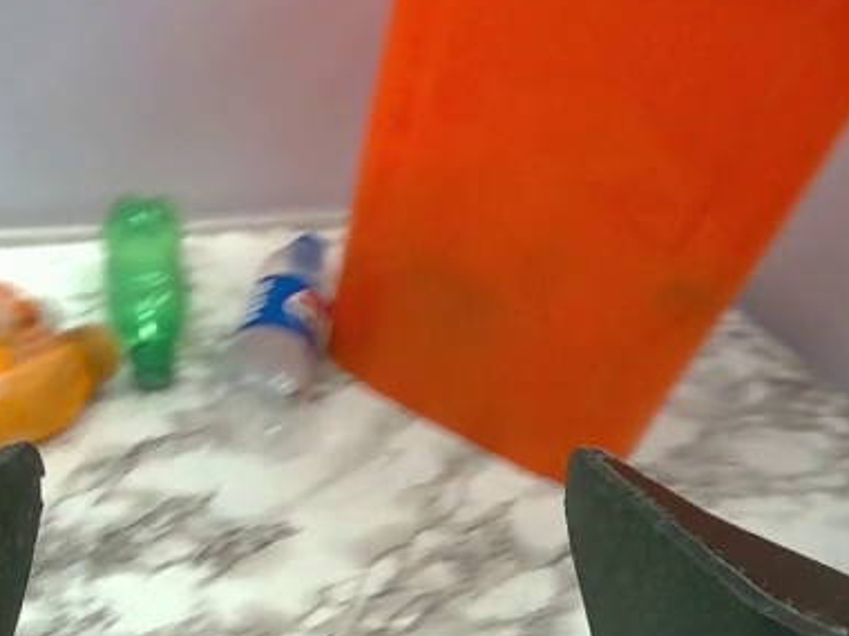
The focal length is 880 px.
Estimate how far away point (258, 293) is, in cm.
63.0
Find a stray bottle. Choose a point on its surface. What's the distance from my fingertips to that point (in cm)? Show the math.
Where the fingertips would meet: at (302, 468), depth: about 14.9 cm
Stray bottle: at (144, 268), depth: about 61.0 cm
Ahead = object depth - fingertip depth = 61.0 - 14.9 = 46.1 cm
Right of the fingertips: about -13.1 cm
Down from the fingertips: about -8.0 cm
Distance = sqrt(ahead^2 + right^2 + down^2) = sqrt(46.1^2 + (-13.1)^2 + (-8.0)^2) = 48.6 cm
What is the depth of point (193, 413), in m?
0.587
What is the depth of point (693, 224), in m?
0.469
